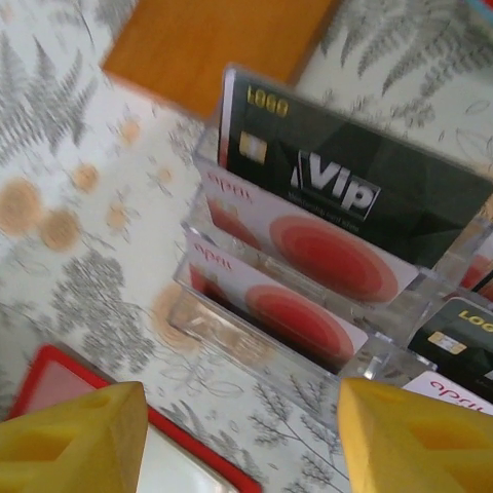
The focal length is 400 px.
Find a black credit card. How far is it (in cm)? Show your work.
Position in the image: (394, 194)
Endpoints: (222, 118), (463, 227)
Size in pixels = √((463 - 222)² + (227 - 118)²) = 265 px
True size ≈ 8.8 cm
Depth = focal length · true size / size in pixels = 400 · 8.8 / 265 = 13.3 cm
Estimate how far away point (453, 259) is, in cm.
12.8
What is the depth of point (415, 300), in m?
0.140
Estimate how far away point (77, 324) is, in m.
0.257
